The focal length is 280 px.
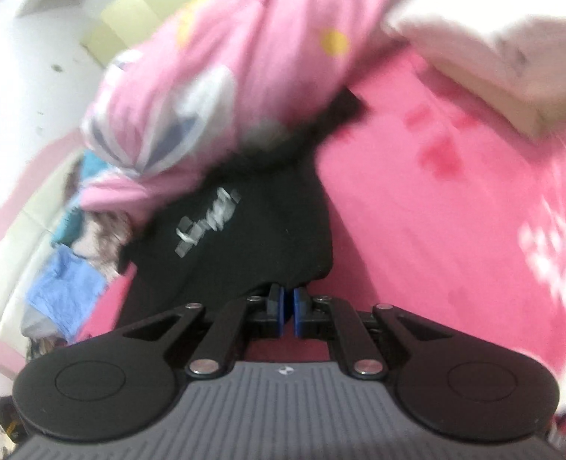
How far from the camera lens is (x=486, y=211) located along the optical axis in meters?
0.196

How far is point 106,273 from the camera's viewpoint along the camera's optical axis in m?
0.650

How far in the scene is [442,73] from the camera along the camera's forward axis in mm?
344

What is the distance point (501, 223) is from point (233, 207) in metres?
0.379

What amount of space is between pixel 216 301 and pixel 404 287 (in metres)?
0.223

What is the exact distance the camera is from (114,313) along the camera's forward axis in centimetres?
49.9

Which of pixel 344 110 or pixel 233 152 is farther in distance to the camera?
pixel 233 152

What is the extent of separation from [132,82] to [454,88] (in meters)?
0.583

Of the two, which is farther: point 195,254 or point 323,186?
point 195,254

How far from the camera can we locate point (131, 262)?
1.926ft

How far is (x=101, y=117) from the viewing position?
0.476 metres

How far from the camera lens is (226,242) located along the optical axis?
1.318 feet

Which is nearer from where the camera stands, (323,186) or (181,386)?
(181,386)

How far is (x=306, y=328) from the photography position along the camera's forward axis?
3.68 inches

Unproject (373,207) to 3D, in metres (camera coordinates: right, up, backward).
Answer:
(0.096, 0.024, -0.282)

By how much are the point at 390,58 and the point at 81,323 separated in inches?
39.89

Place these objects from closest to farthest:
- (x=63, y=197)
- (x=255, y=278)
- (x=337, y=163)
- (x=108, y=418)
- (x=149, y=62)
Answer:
(x=108, y=418), (x=255, y=278), (x=337, y=163), (x=149, y=62), (x=63, y=197)

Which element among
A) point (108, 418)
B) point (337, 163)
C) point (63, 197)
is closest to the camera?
point (108, 418)

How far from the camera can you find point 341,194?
32.6 cm

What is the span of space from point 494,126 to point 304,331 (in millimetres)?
320

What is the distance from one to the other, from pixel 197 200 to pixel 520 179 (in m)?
0.533

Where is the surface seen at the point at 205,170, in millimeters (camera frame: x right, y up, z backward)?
(-154, 116, -527)

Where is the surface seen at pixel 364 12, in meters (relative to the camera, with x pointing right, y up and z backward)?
(0.153, 0.408, -0.388)
